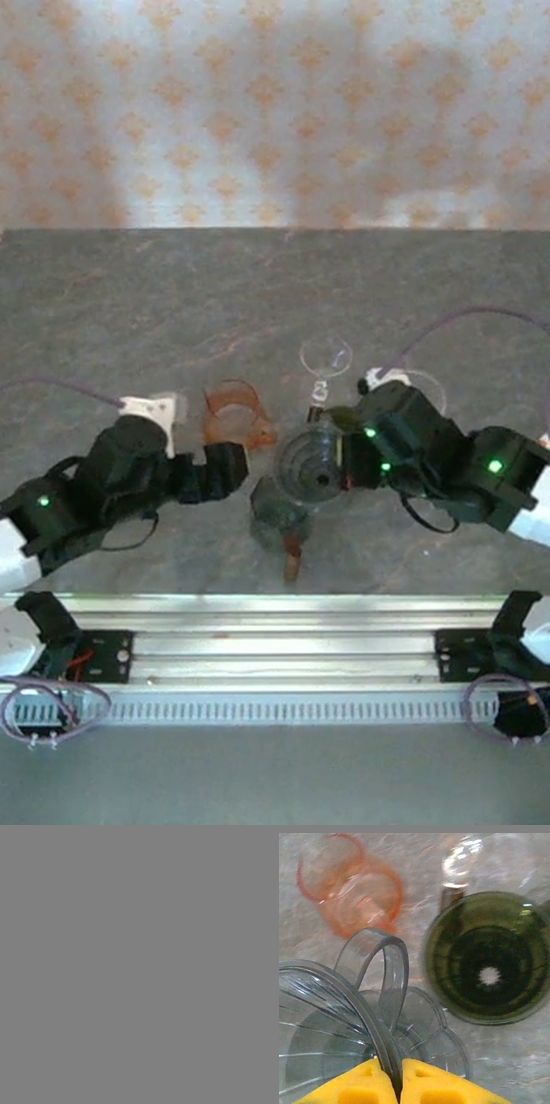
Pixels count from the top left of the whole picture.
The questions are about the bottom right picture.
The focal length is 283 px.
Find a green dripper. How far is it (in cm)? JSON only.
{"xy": [492, 956], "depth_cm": 28.0}
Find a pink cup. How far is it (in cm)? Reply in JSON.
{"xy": [352, 887], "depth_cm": 36.7}
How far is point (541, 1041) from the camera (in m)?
0.263
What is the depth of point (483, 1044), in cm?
27.8
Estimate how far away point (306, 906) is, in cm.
38.5
